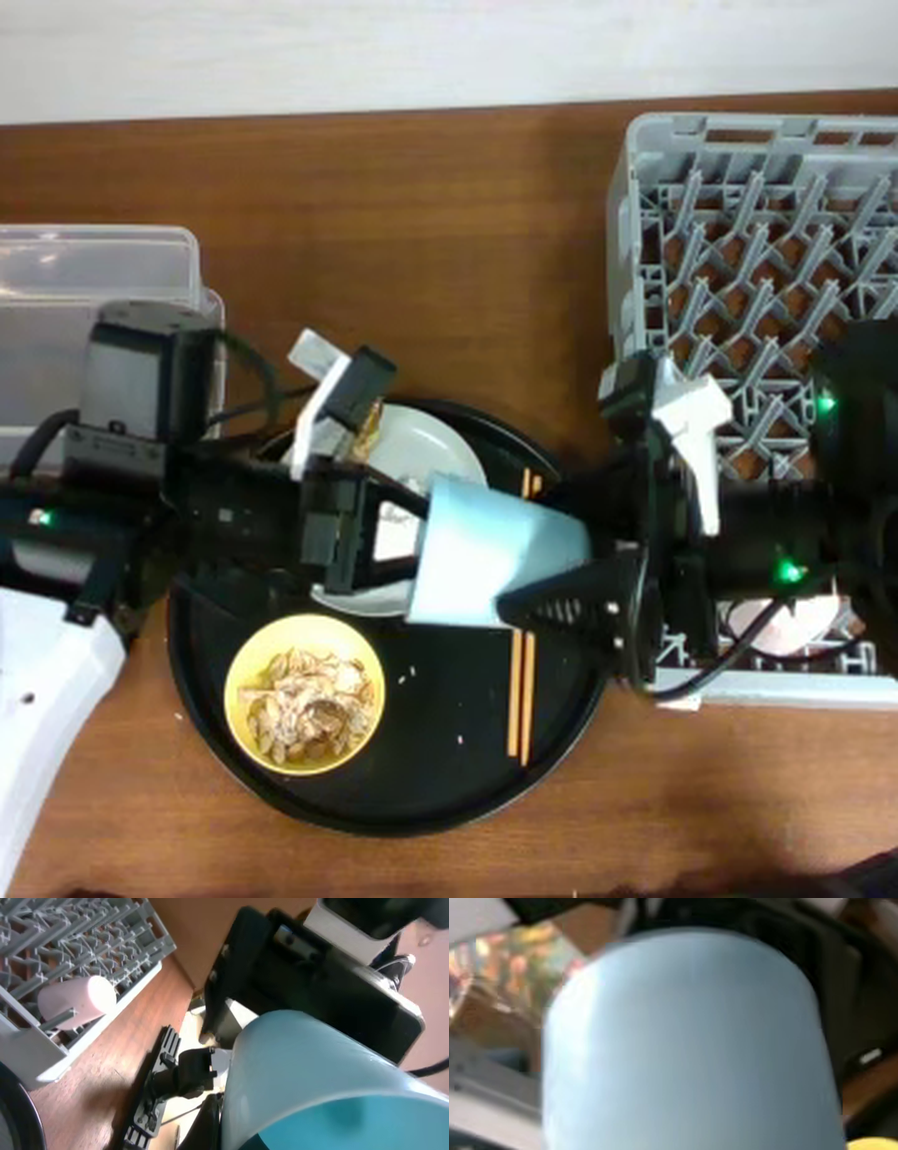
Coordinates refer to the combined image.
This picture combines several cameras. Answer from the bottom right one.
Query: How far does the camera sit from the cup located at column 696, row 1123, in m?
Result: 0.074 m
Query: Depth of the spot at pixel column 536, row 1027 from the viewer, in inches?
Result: 91.9 in
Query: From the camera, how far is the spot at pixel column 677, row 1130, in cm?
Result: 7.4 cm
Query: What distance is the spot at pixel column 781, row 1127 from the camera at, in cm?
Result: 7.6 cm
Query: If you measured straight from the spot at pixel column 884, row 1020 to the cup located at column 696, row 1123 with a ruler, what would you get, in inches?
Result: 19.0 in
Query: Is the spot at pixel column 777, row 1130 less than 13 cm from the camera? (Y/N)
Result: Y
